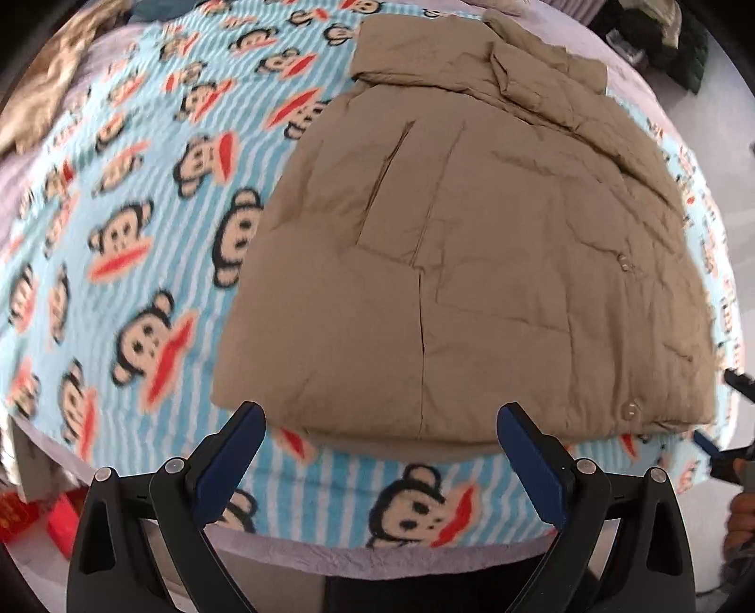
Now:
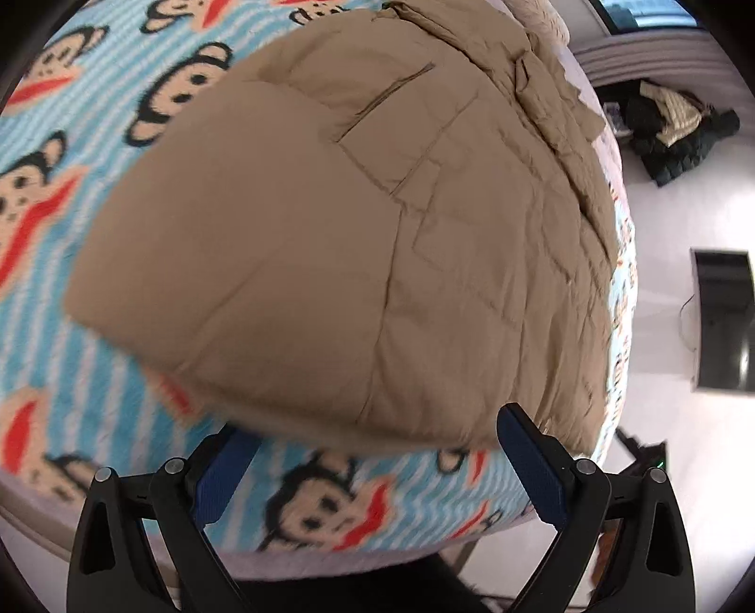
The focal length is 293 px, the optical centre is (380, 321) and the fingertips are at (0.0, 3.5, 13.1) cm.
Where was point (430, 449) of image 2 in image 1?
[497, 452]
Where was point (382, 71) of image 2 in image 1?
[368, 163]
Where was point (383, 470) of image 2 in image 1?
[464, 476]
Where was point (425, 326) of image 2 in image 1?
[461, 357]
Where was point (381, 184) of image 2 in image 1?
[399, 259]
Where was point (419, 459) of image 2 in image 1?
[491, 462]
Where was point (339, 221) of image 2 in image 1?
[371, 307]
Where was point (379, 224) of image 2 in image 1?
[403, 296]
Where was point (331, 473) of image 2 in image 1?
[422, 484]
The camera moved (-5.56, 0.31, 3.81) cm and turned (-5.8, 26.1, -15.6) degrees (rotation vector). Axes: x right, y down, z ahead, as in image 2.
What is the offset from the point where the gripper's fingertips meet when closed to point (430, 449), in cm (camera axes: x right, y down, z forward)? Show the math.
In image 1: (497, 452)
Lens distortion: too large to triangulate
Estimated depth ≈ 14.6 cm
Right of the camera ≈ 2.7 cm
Down from the camera ≈ 6.9 cm
From the fingertips = (right, down, depth) − fingertips = (2.7, 6.9, 14.6) − (0.0, 3.5, 13.1) = (2.7, 3.4, 1.5) cm
Between the fingers? no
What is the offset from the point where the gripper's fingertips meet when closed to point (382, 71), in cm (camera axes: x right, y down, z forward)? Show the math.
In image 1: (368, 163)
Lens distortion: significant, but it mostly cancels in the depth
With the camera's turn undone = (368, 163) rotated by (5.8, -26.1, 15.6) degrees = (276, 87)
Shift in x = 276 − 382 = -106 px
Pixels from centre = 276 − 380 = -104 px
Depth = (focal length × move right − pixels from centre × move ahead) / shift = (293 × (-5.56) − (-104) × 3.81) / (-106) = (-1629.08 − (-396.24)) / (-106) = -1232.84 / (-106) = 11.6 cm
Right of the camera ≈ 0.1 cm
Down from the camera ≈ -13.7 cm
From the fingertips = (right, down, depth) − fingertips = (0.1, -13.7, 11.6) − (0.0, 3.5, 13.1) = (0.1, -17.2, -1.5) cm
Between the fingers? no
